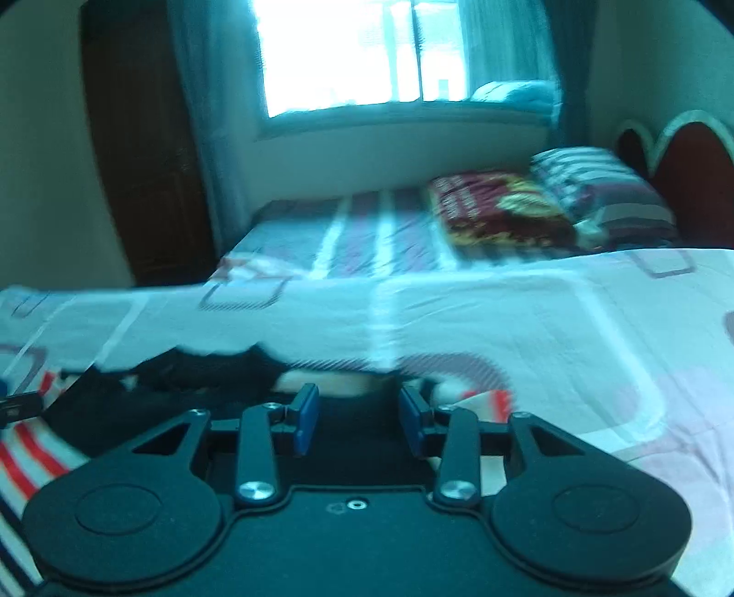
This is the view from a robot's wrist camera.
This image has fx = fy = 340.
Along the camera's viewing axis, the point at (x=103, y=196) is 1.76 metres out.
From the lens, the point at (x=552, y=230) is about 1.04 metres away.
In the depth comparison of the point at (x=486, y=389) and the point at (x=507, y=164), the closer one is the point at (x=486, y=389).
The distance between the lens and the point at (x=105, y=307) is 0.43 metres.
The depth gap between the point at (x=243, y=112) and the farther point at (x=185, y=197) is 0.26 metres.
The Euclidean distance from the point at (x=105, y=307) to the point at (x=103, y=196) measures 2.09 metres.
